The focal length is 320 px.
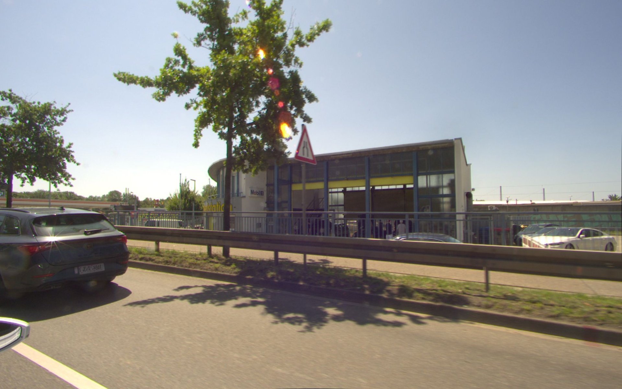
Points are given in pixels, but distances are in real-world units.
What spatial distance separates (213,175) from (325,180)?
12559 mm

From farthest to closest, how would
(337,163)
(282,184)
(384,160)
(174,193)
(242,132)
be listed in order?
(174,193) → (282,184) → (337,163) → (384,160) → (242,132)

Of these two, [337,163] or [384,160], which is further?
[337,163]

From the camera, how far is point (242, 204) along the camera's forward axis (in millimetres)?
22821

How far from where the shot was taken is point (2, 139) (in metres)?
13.4

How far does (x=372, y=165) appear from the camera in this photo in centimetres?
2116

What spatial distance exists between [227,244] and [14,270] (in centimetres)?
346

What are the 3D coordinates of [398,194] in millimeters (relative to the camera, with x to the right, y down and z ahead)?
(8363, -536, 30476)

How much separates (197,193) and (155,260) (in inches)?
1290

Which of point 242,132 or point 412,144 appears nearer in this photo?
point 242,132

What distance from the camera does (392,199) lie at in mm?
30787

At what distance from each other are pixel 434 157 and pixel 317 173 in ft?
26.3

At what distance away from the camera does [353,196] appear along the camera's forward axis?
107ft

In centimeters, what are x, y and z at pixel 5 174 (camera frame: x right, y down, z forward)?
(-1442, -118, 1501)

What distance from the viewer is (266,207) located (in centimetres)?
2514

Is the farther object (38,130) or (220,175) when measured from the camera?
(220,175)

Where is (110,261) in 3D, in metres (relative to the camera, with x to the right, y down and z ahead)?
(-3.22, 0.95, 5.10)

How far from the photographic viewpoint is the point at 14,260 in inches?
179

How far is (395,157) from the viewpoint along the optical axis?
67.1 ft

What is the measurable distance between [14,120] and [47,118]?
3.96 feet

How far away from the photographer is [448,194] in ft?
61.6

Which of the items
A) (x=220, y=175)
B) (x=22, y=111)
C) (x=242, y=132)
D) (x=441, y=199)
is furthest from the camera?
(x=220, y=175)

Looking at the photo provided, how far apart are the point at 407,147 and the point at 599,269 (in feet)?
52.7
